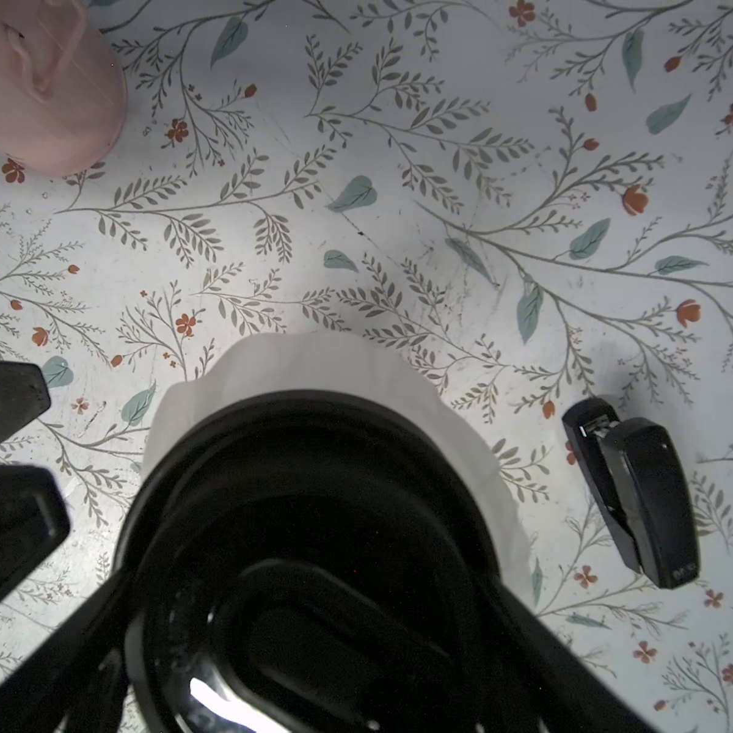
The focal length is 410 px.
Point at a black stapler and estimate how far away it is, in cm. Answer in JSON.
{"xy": [624, 451], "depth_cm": 22.2}
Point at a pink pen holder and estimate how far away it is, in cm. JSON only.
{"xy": [13, 69], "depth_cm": 18.0}
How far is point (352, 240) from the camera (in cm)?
26.5
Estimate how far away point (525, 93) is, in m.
0.259
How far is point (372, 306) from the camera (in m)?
0.267
